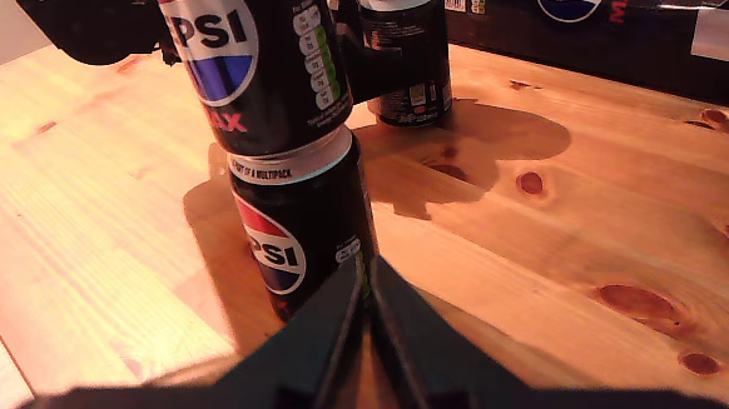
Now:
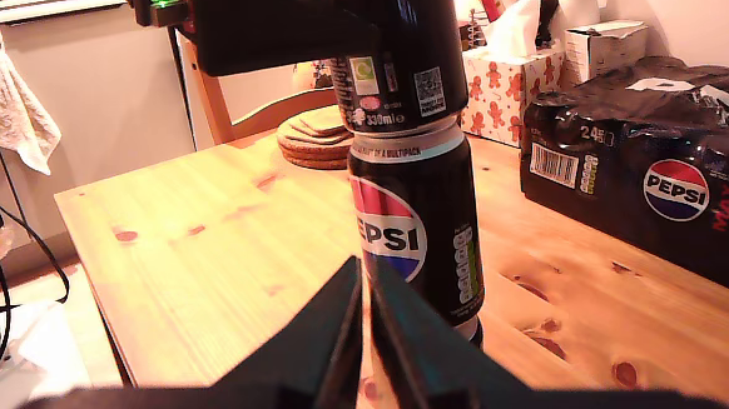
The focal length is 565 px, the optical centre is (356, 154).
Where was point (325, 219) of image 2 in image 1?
hidden
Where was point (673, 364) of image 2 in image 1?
[578, 165]
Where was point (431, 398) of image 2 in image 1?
on the gripper
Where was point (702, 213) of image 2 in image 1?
[597, 6]
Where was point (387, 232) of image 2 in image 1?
[200, 21]
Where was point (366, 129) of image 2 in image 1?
moved
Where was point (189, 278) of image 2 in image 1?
[40, 178]
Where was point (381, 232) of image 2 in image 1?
[193, 23]
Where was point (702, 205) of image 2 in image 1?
out of view
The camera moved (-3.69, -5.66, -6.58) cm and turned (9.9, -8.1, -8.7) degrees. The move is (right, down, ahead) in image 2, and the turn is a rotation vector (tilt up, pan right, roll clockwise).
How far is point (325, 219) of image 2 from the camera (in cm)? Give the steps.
Same point in image 1: hidden, so can't triangulate
Depth ≈ 67.5 cm
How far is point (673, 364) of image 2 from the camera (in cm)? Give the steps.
Same point in image 1: (578, 165)
Lens distortion: small
Without the rotation = (578, 165) rotated by (-9.9, 8.1, 8.7) degrees = (671, 312)
Shift in y = 312 - 364 = -52 px
Pixels from centre = 312 - 154 = 158 px
Depth = (focal length * move down - pixels from centre * move ahead) / shift = (565 * (-5.66) - 158 * (-6.58)) / (-52) = (-3197.9 - (-1039.64)) / (-52) = -2158.26 / (-52) = 41.5 cm
